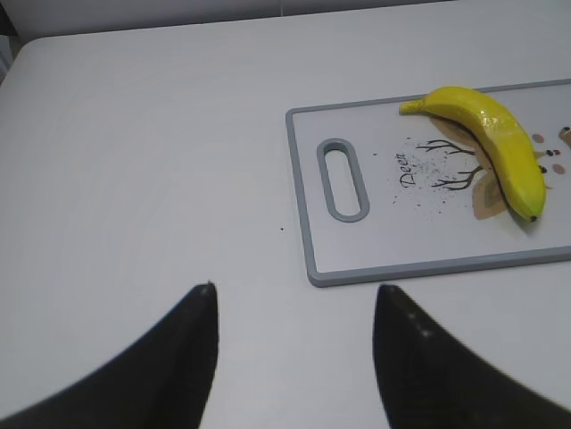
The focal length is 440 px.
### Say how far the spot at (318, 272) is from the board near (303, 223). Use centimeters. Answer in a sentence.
The spot at (318, 272) and the board near (303, 223) sit about 5.5 centimeters from each other.

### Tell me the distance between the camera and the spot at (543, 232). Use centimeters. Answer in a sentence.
The range from the camera to the spot at (543, 232) is 39.6 centimeters.

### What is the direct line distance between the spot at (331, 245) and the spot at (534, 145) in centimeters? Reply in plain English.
Straight-line distance, the spot at (331, 245) to the spot at (534, 145): 24.8 centimeters.

